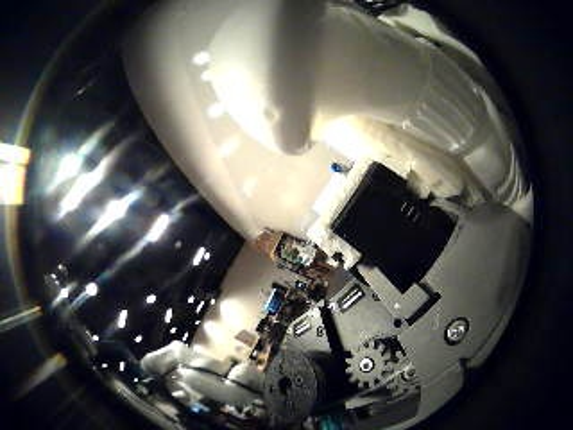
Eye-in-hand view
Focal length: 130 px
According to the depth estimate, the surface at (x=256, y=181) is 1.61 m from the camera.
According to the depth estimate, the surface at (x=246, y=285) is 5.38 m from the camera.
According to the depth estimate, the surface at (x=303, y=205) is 1.57 m from the camera.
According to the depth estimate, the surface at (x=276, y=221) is 2.24 m from the camera.
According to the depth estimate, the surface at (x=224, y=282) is 5.54 m from the camera.
